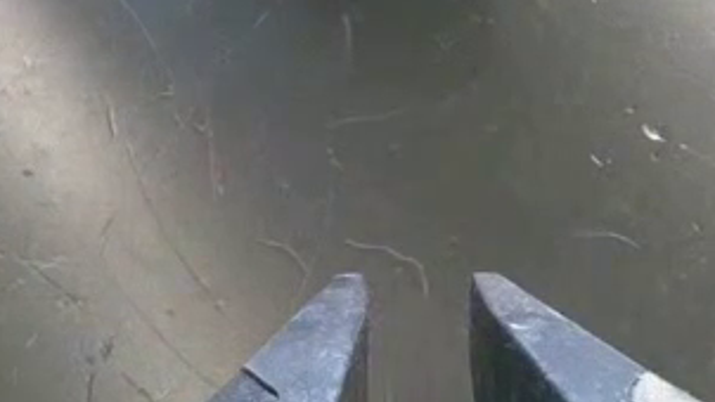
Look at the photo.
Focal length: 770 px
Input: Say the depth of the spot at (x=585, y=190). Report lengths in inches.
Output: 8.2 inches.
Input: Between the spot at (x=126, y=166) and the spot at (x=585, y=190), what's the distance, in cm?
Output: 13.3 centimetres.
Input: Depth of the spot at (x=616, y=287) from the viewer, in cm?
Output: 19.7 centimetres.
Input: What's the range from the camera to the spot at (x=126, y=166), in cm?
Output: 23.0 centimetres.
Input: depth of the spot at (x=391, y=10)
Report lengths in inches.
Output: 9.5 inches.
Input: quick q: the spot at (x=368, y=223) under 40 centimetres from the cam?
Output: Yes.
